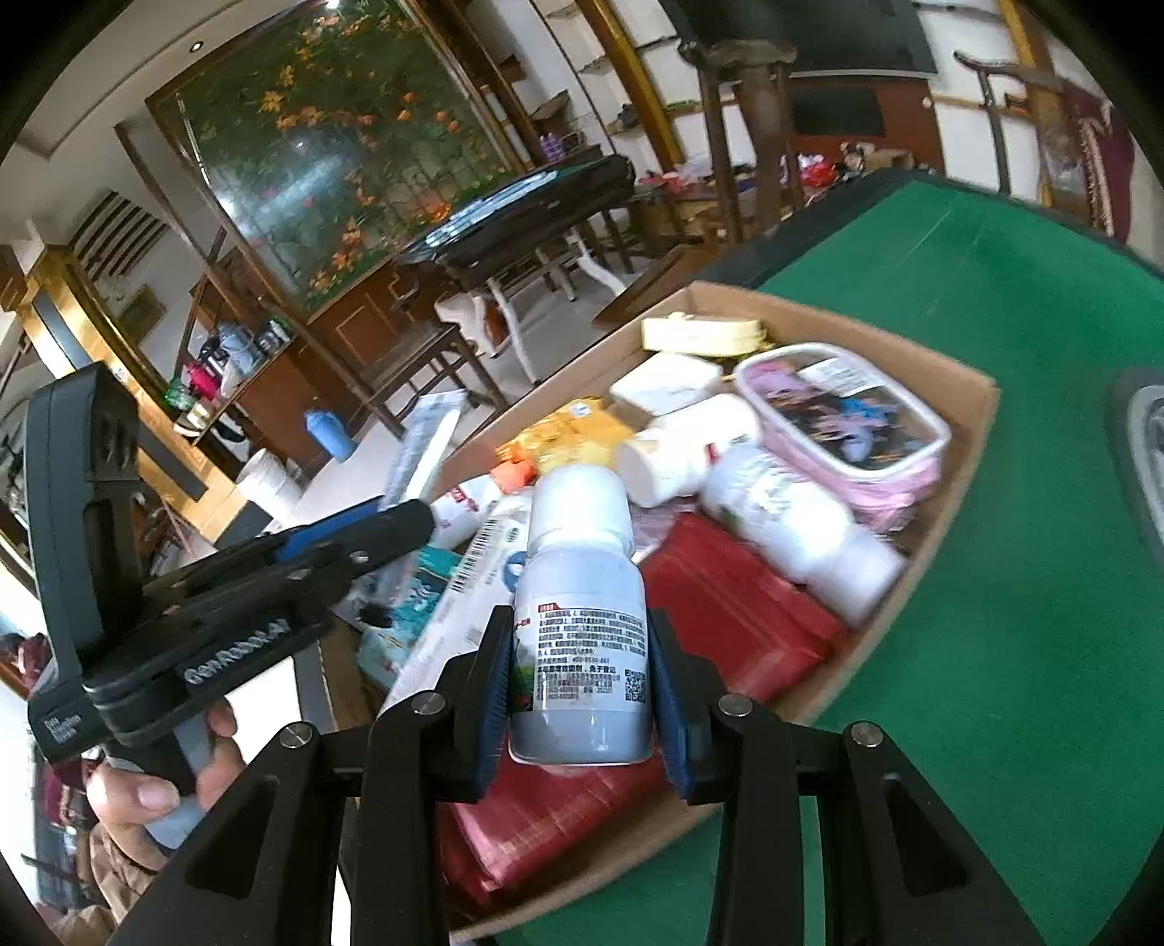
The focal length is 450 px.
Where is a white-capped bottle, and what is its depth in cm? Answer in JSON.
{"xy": [583, 605], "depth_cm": 9.9}
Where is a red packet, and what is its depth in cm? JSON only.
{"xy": [735, 612], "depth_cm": 13.8}
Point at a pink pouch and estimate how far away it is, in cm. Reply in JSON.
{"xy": [844, 408], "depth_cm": 15.2}
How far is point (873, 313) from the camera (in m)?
0.231
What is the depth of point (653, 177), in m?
2.201
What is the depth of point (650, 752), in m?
0.090
